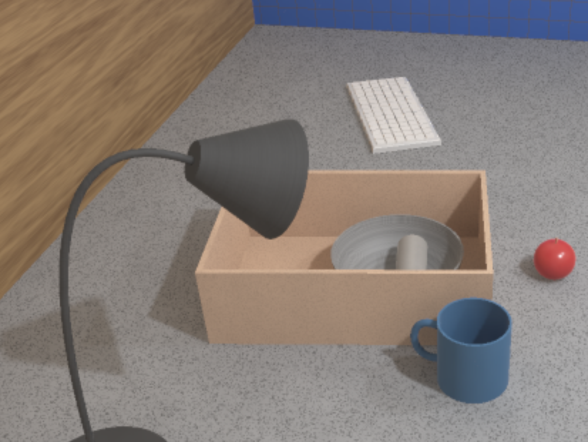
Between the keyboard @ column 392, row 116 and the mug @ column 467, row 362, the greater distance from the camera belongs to the keyboard.
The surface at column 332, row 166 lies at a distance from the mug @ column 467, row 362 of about 63.9 cm.
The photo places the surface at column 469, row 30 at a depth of 203.1 cm.
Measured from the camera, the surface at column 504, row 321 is 103.4 cm away.
